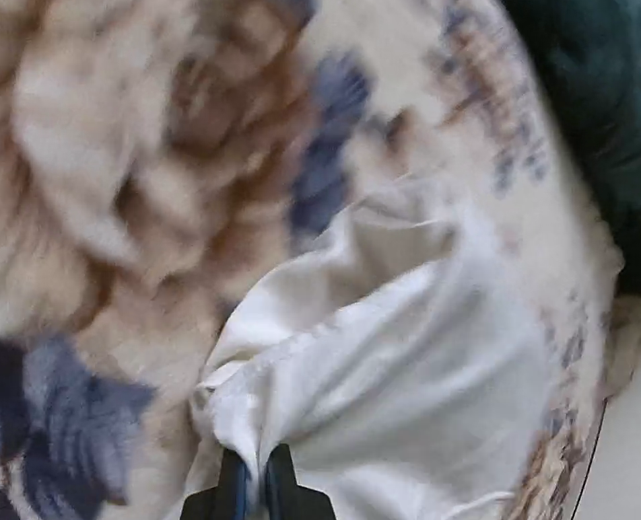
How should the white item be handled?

Pinch it gently by a fold and lift slowly so it doesn't snag or stretch.

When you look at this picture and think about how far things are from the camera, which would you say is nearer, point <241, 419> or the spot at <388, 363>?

Point <241, 419>.

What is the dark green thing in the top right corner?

Dark green fabric

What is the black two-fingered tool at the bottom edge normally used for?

It is used for gripping and picking up objects.

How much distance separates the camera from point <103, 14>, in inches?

4.6 inches.

